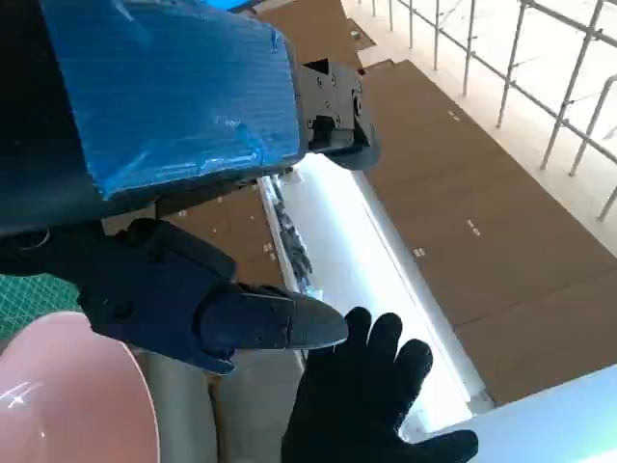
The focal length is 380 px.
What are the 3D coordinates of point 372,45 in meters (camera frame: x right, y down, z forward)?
(0.686, -1.974, 3.946)

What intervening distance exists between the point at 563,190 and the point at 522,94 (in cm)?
92.7

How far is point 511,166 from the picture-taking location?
2.322 meters

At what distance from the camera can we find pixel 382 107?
2949 mm

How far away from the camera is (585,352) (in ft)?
5.339

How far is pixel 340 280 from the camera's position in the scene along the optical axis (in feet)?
8.053

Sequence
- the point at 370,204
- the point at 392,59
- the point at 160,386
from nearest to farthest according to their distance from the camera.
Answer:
the point at 160,386 → the point at 370,204 → the point at 392,59

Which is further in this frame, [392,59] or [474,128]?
[392,59]

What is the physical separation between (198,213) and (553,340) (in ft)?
7.373

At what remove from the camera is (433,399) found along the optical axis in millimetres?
1924

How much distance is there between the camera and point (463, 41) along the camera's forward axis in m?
3.340

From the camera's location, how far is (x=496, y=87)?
3.074 metres

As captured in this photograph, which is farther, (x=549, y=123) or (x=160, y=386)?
(x=549, y=123)

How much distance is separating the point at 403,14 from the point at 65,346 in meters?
4.573

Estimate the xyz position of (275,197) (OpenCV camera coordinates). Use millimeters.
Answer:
(-246, -282, 2917)

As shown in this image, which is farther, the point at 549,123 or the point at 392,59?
the point at 392,59

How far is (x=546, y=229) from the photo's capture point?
6.614 feet

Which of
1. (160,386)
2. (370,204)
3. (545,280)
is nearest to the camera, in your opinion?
(160,386)

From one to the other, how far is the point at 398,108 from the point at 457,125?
18.89 inches

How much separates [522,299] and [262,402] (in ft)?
4.311

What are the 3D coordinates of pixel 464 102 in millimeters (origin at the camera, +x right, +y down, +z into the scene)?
(1291, -1079, 3092)

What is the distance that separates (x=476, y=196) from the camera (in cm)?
225.1

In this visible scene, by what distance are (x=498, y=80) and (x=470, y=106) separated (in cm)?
33.2
